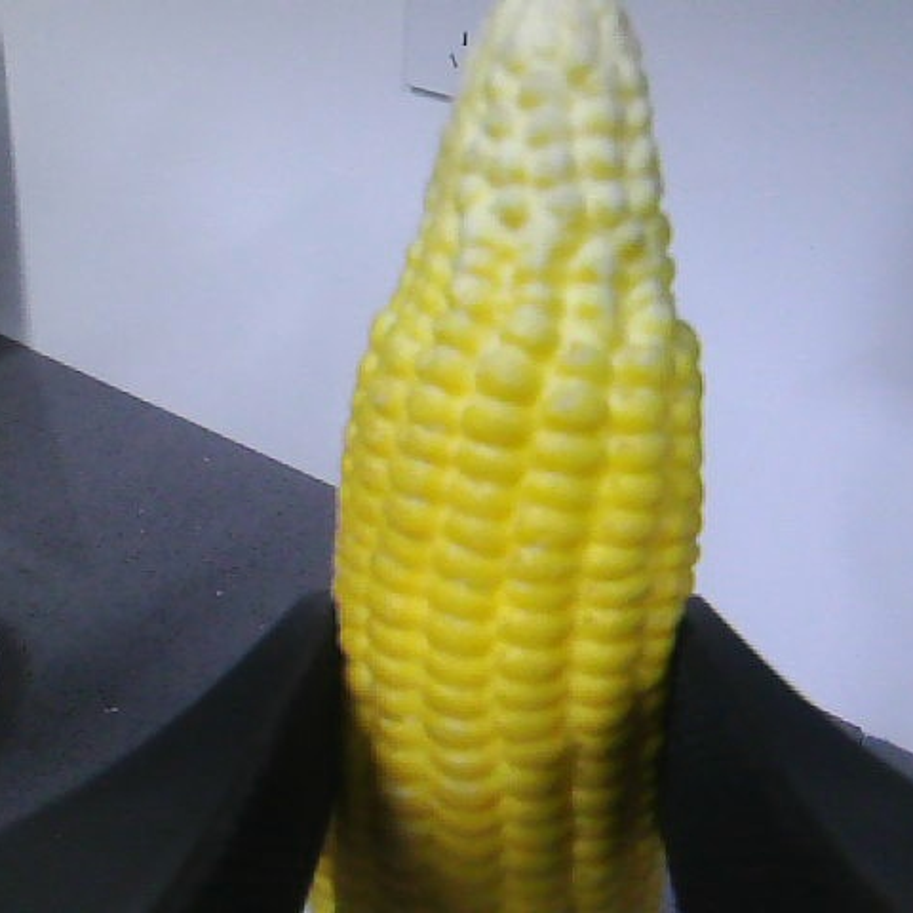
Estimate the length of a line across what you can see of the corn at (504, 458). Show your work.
Real size ≈ 3.7 cm
Endpoints: (347, 448), (698, 472)
Size in the image = √((698 - 347)² + (472 - 448)²) = 352 px
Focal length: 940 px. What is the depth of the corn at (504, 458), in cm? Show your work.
Distance from the camera = focal length × real size / size in the image = 940 × 3.7 / 352 = 9.9 cm
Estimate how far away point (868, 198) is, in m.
0.54
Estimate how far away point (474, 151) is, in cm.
8.9
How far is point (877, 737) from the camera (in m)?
0.67
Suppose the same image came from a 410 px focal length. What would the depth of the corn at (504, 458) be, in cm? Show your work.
Distance from the camera = focal length × real size / size in the image = 410 × 3.7 / 352 = 4.3 cm
